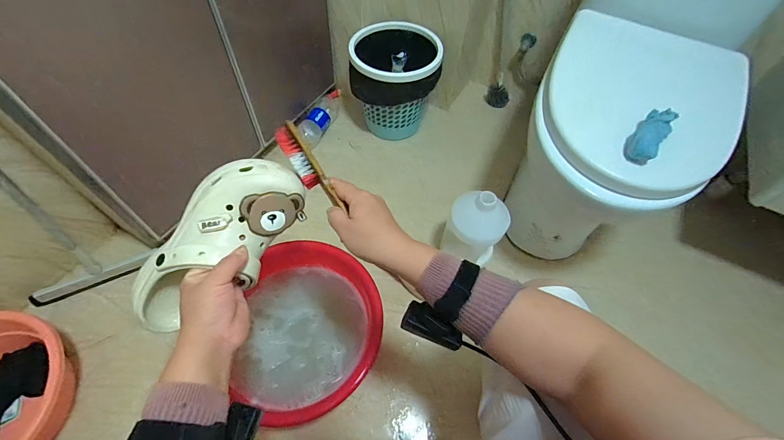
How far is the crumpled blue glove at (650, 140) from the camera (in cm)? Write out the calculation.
Edges: (669, 107), (635, 164)
Real size ≈ 11.1 cm
Size in the image = √((669 - 635)² + (164 - 107)²) = 66 px
Focal length ≈ 340 px
Distance from the camera = focal length · real size / size in the image = 340 · 11.1 / 66 = 57.2 cm
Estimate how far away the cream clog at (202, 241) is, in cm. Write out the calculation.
Edges: (280, 164), (153, 332)
Real size ≈ 26.1 cm
Size in the image = √((280 - 153)² + (332 - 164)²) = 211 px
Distance from the camera = focal length · real size / size in the image = 340 · 26.1 / 211 = 42.1 cm
